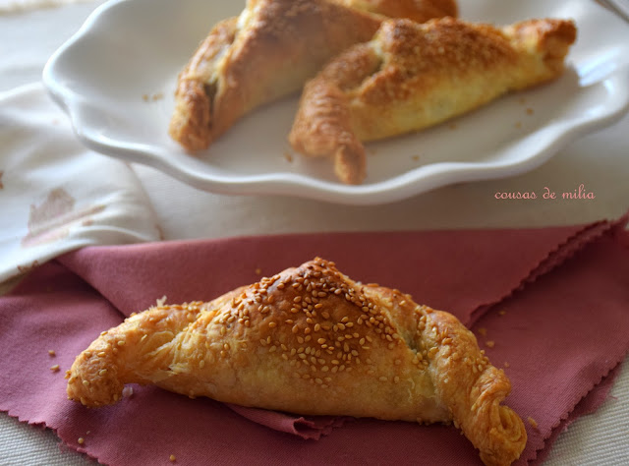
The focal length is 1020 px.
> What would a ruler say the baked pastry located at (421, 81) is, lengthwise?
0.130 m.
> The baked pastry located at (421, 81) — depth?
0.428 m.
